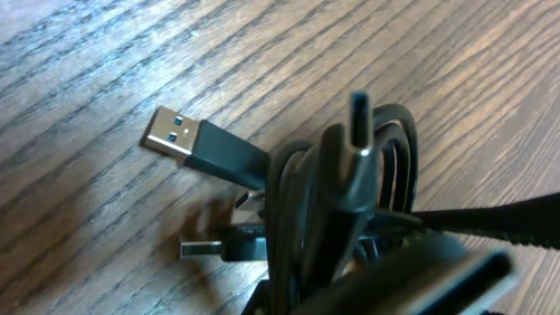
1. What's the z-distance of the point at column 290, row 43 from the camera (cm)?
about 13.5 centimeters
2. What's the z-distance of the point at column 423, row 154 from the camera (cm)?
about 17.4 centimeters
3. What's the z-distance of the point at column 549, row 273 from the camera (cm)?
about 25.2 centimeters
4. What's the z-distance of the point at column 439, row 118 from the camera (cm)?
about 18.0 centimeters
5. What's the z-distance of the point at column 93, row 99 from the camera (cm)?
about 10.4 centimeters
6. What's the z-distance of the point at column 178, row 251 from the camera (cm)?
about 11.7 centimeters
